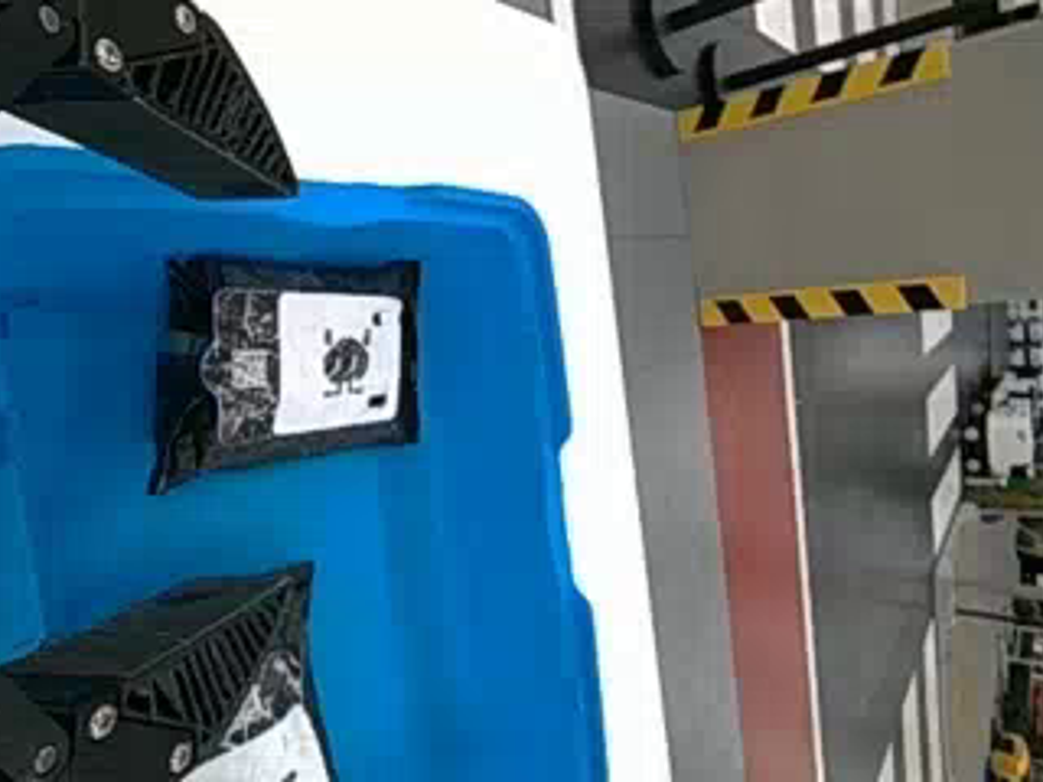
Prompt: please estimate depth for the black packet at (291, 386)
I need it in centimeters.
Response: Roughly 26.7 cm from the viewpoint.

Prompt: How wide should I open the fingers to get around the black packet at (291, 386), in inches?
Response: 2.9 in wide.

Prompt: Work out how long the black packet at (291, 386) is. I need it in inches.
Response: Around 4.2 in long.

